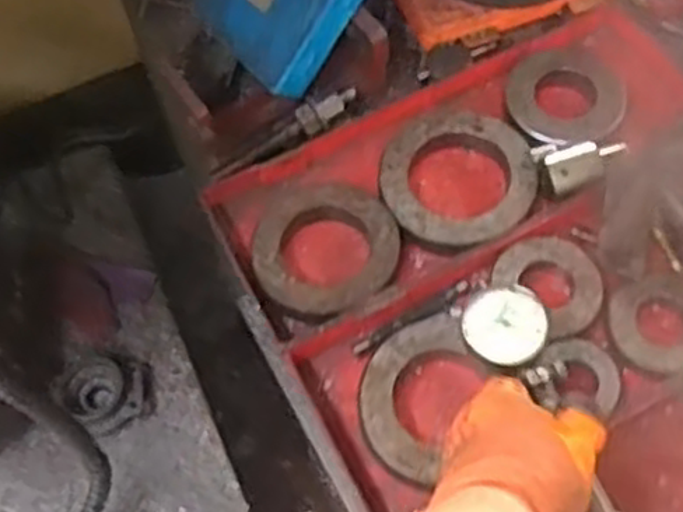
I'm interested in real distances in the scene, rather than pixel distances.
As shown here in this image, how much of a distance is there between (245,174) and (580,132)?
0.267 metres

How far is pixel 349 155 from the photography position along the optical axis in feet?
2.527

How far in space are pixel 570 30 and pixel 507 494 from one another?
0.482 meters

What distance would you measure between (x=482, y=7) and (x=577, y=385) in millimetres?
336

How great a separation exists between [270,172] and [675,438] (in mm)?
357

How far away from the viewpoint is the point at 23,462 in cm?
127.8

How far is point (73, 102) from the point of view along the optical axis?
141.5 centimetres

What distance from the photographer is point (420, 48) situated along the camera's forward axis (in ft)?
2.702

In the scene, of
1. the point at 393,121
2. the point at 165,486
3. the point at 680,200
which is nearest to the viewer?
the point at 680,200

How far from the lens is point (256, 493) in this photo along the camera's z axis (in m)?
1.507

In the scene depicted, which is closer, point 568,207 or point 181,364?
point 568,207

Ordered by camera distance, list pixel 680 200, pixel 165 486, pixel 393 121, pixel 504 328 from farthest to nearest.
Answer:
pixel 165 486
pixel 393 121
pixel 680 200
pixel 504 328

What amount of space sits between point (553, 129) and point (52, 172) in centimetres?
93.0

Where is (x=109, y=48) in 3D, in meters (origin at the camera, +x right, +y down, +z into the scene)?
(-0.336, -0.304, 1.377)

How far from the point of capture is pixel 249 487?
4.916 ft

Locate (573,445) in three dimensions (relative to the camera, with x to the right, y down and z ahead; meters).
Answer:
(0.123, 0.099, 0.505)

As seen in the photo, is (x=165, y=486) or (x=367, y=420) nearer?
(x=367, y=420)

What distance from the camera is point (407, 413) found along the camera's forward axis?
66.8 centimetres

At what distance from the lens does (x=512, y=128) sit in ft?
2.445

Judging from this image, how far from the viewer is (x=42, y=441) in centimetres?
127.9

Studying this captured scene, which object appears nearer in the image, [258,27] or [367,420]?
[367,420]

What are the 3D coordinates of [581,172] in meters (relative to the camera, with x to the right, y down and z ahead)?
(0.183, -0.064, 0.710)

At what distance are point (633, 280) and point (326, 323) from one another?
0.226 m
